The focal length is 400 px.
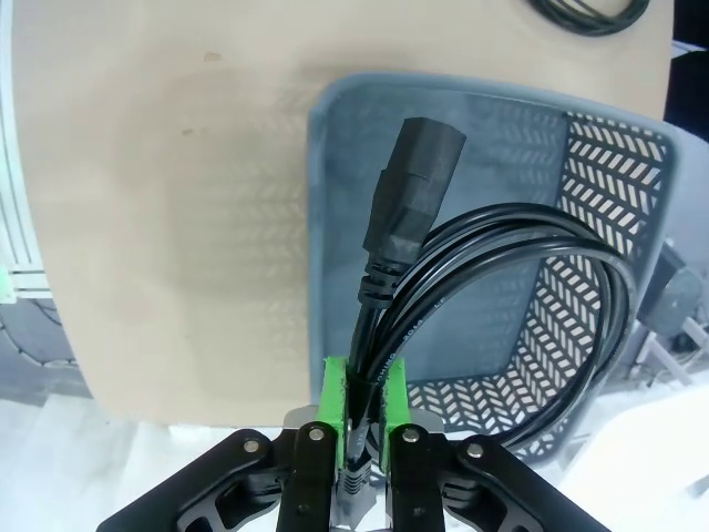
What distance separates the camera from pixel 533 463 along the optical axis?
0.317 m

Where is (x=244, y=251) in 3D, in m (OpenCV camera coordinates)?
(-0.089, -0.020, 0.319)

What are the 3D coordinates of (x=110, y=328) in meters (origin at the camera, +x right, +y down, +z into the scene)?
(-0.239, 0.052, 0.343)

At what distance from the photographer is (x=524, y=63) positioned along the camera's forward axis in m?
0.263

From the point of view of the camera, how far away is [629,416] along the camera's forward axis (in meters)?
0.528

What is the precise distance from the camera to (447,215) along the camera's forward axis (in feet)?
1.043

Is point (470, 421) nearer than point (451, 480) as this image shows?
No

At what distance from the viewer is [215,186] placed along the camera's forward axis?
0.291 m

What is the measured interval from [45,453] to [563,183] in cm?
185.8

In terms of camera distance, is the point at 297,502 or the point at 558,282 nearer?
the point at 297,502

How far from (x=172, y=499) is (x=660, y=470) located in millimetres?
887

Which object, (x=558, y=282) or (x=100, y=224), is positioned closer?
(x=100, y=224)

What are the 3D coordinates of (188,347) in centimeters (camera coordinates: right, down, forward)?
(-15.9, 6.9, 36.1)

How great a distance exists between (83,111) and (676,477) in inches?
43.61

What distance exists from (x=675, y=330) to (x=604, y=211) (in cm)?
137.3

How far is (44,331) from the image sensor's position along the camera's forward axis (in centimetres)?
137.2

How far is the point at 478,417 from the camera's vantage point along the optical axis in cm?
36.5

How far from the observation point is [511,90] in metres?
0.160

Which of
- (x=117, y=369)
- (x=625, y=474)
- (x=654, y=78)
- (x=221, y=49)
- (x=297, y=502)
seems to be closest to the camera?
(x=297, y=502)

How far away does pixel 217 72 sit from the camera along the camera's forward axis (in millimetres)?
249

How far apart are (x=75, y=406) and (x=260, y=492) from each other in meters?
1.832

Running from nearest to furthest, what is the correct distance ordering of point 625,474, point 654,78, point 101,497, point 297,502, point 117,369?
point 297,502
point 654,78
point 117,369
point 625,474
point 101,497

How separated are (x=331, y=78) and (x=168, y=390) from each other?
343 mm
